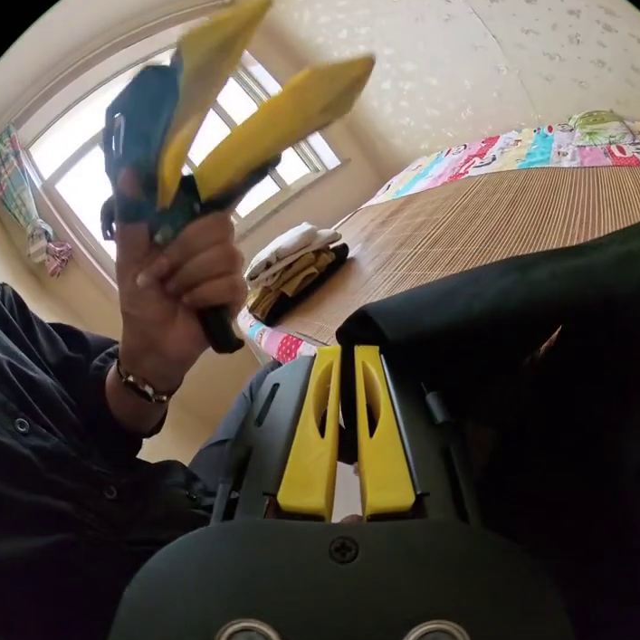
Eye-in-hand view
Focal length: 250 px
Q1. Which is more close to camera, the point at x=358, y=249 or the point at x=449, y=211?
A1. The point at x=449, y=211.

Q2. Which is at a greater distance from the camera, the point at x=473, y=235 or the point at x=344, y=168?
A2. The point at x=344, y=168.

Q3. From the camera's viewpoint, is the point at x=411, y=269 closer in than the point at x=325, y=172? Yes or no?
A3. Yes.

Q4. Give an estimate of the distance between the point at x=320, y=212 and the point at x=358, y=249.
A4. 123.7 centimeters.

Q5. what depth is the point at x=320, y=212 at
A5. 199.6 centimeters.

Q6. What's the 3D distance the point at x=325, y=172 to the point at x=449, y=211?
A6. 170.0 centimeters.

